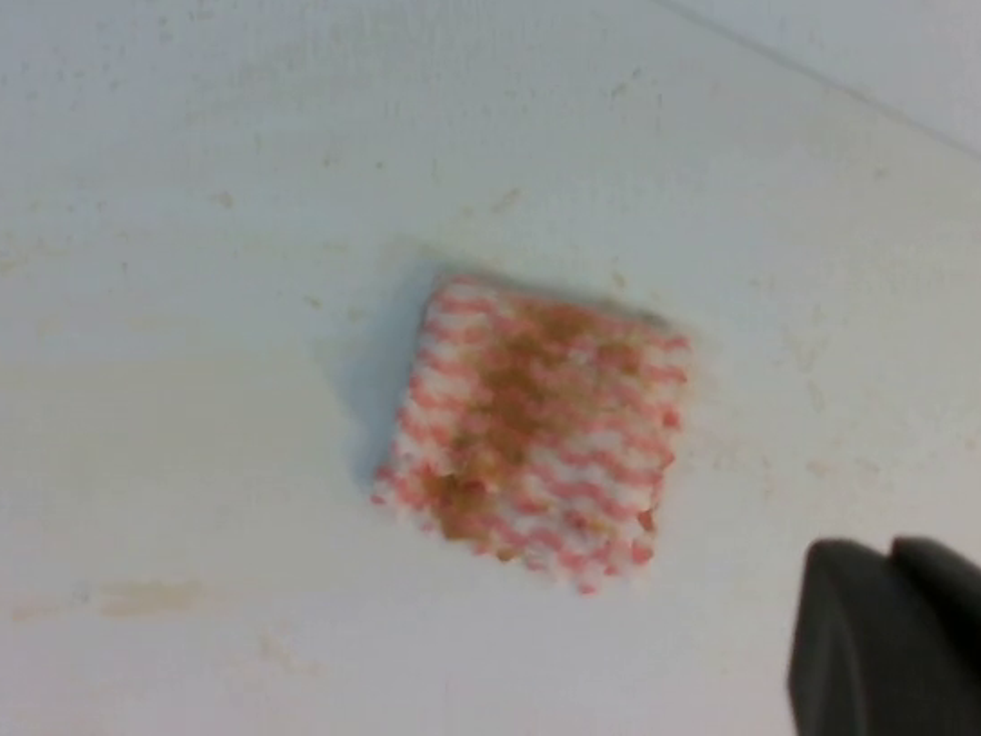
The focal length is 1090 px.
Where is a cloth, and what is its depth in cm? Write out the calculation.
Position in the image: (536, 424)
Endpoints: (405, 393), (668, 470)
Span in the image = sqrt((668 - 405)^2 + (470 - 393)^2) = 274 px
Actual span ≈ 11.0 cm
Depth = focal length * actual span / span in the image = 1090 * 11.0 / 274 = 43.8 cm
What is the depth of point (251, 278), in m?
0.47
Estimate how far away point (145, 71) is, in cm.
50.9
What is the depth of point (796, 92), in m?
0.50
